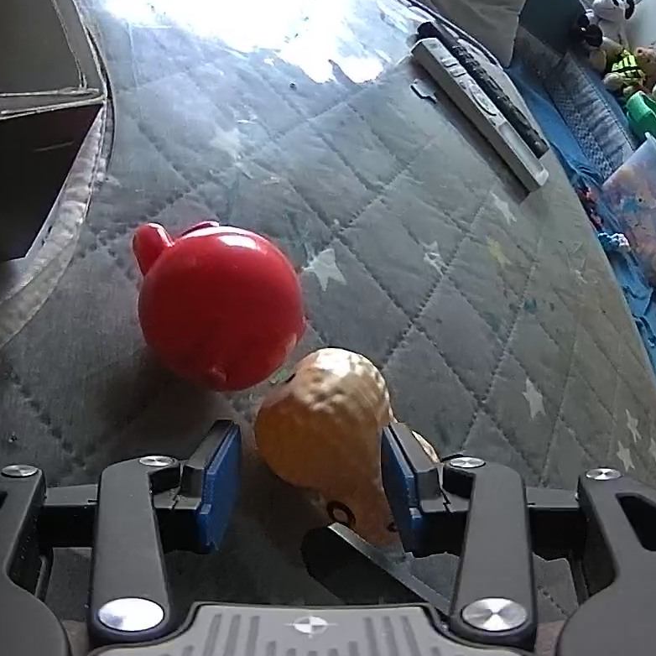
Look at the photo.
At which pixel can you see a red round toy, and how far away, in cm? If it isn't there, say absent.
(x=220, y=308), 16.9 centimeters
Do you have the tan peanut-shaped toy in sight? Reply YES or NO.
YES
